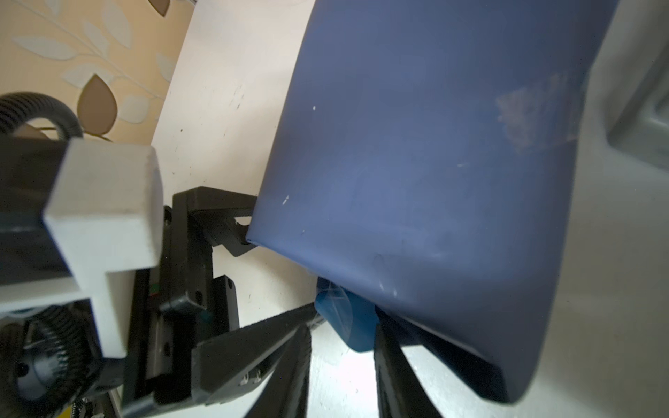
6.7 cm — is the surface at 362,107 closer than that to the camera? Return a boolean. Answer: false
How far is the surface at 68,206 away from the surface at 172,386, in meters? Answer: about 0.094 m
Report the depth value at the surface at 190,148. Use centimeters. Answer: about 39.0 cm
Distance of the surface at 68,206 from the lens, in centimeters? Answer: about 6.0 cm
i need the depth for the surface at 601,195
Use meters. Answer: about 0.113 m
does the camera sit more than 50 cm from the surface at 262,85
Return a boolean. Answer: false
